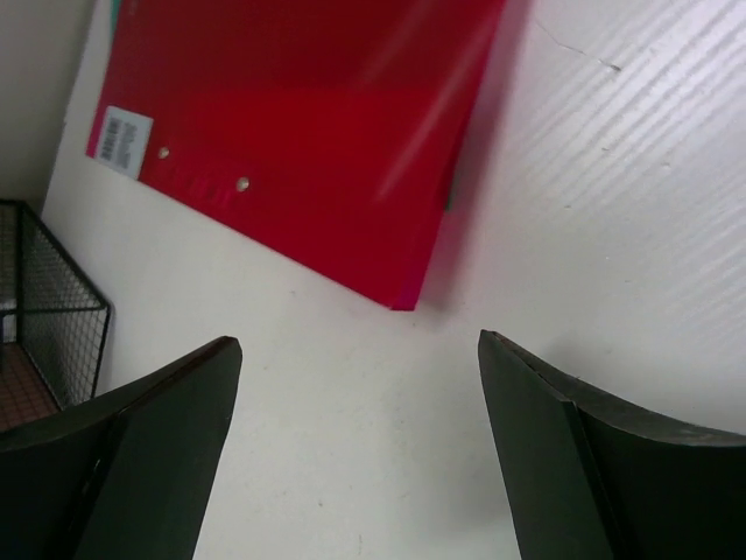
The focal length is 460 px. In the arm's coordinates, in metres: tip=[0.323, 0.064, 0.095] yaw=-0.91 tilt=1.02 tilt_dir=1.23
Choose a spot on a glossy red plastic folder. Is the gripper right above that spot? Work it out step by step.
Glossy red plastic folder: at (304, 121)
Going straight down, the gripper lands at: (475, 316)
Offset right in the image: about -0.073 m
Offset up in the image: about 0.092 m
Image right, in the arm's axes = (cos(yaw), sin(yaw)) = (cos(-0.91), sin(-0.91)) = (0.614, -0.790)
Image up, in the arm's axes = (-sin(yaw), cos(yaw)) = (0.790, 0.614)
Move = offset right * image right + offset up * image up = -0.073 * (0.614, -0.790) + 0.092 * (0.790, 0.614) = (0.028, 0.114) m
New position = tip + move = (0.323, 0.064) + (0.028, 0.114) = (0.351, 0.178) m
Distance to move = sqrt(0.028^2 + 0.114^2) = 0.117 m
Lined up (within 0.02 m)? 0.117 >= 0.02, so no
